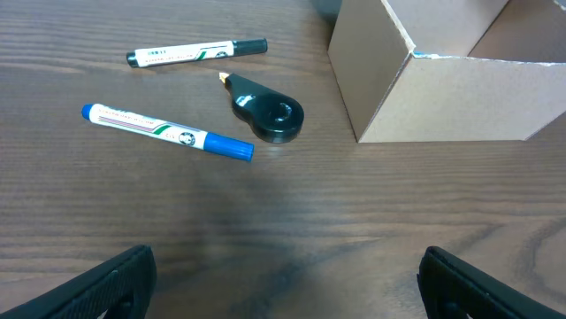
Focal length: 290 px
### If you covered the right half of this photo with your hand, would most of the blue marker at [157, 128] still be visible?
Yes

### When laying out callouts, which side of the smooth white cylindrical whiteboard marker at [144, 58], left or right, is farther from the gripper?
Left

